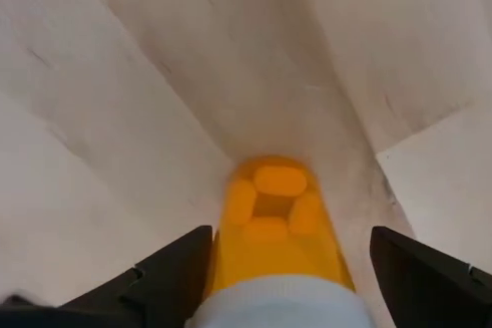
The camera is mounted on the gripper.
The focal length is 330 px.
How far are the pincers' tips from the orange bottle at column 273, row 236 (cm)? 1.9 cm from the fingertips.
